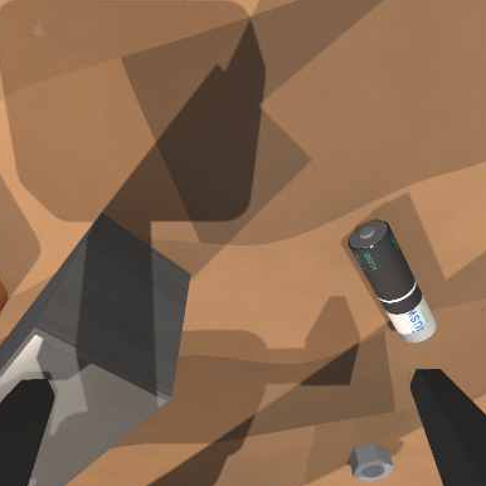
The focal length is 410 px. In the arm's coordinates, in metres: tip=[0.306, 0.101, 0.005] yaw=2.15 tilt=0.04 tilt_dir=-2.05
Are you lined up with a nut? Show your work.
Nut: pixel (370, 457)
Going straight down, the gripper lands at: (235, 250)
Error right in the image: about 0.070 m
Error up in the image: about -0.122 m
Image right, in the arm's axes = (cos(yaw), sin(yaw)) = (cos(2.15), sin(2.15)) = (-0.547, 0.837)
Image up, in the arm's axes = (-sin(yaw), cos(yaw)) = (-0.837, -0.547)
Move = error right * image right + error up * image up = 0.070 * (-0.547, 0.837) + (-0.122) * (-0.837, -0.547) = (0.064, 0.125) m
Target = tip + move = (0.306, 0.101) + (0.064, 0.125) = (0.370, 0.226) m
Length of the move = sqrt(0.064^2 + 0.125^2) = 0.140 m
Lined up (within 0.02 m)? 0.140 >= 0.02, so no
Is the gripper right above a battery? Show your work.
Battery: pixel (392, 280)
Going straight down, the gripper lands at: (235, 250)
Error right in the image: about 0.053 m
Error up in the image: about -0.003 m
Image right, in the arm's axes = (cos(yaw), sin(yaw)) = (cos(2.15), sin(2.15)) = (-0.547, 0.837)
Image up, in the arm's axes = (-sin(yaw), cos(yaw)) = (-0.837, -0.547)
Move = error right * image right + error up * image up = 0.053 * (-0.547, 0.837) + (-0.003) * (-0.837, -0.547) = (-0.026, 0.046) m
Target = tip + move = (0.306, 0.101) + (-0.026, 0.046) = (0.280, 0.147) m
Length of the move = sqrt((-0.026)^2 + 0.046^2) = 0.053 m
Lined up (within 0.02 m)? 0.053 >= 0.02, so no
